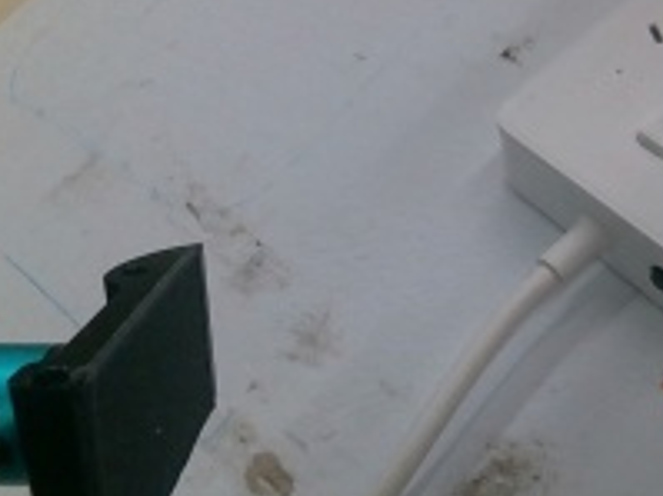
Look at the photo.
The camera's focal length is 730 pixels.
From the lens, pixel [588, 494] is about 17.4 centimetres away.
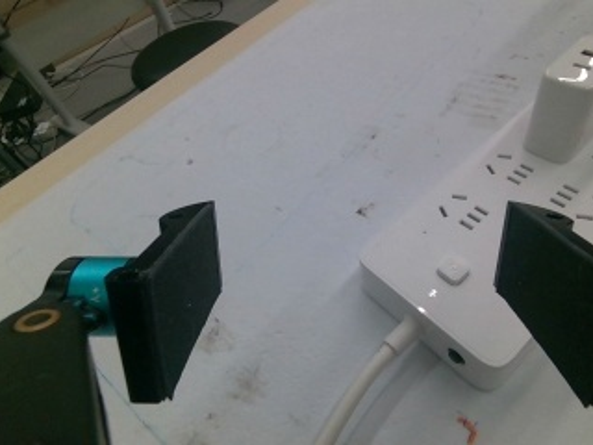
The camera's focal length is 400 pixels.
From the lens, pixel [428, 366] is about 19.2 centimetres away.
